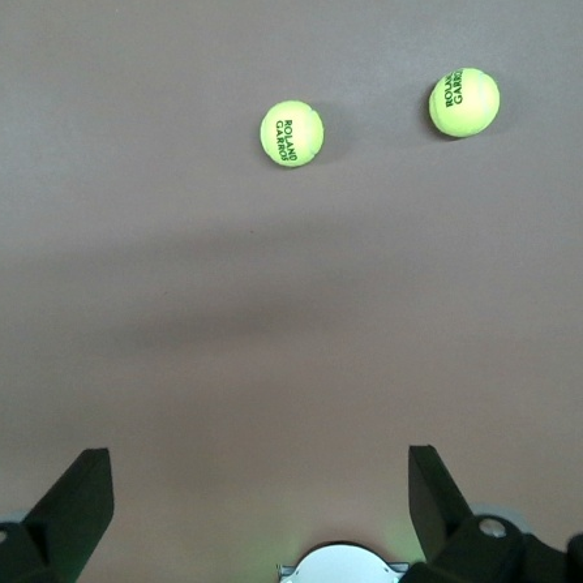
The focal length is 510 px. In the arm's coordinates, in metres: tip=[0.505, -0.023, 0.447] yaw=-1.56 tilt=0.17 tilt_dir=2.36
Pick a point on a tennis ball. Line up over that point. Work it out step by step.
Tennis ball: pixel (466, 94)
Where the gripper would land: (326, 234)
Offset right in the image ≈ 0.140 m
Offset up in the image ≈ 0.149 m
Image right, in the arm's axes = (cos(yaw), sin(yaw)) = (cos(-1.56), sin(-1.56)) = (0.011, -1.000)
Image up, in the arm's axes = (-sin(yaw), cos(yaw)) = (1.000, 0.011)
Move = offset right × image right + offset up × image up = 0.140 × (0.011, -1.000) + 0.149 × (1.000, 0.011) = (0.151, -0.138) m
Target = tip + move = (0.505, -0.023) + (0.151, -0.138) = (0.656, -0.161) m
Distance to move = √(0.151² + (-0.138)²) = 0.205 m
Lined up before moving (within 0.02 m)? 0.205 ≥ 0.02, so no
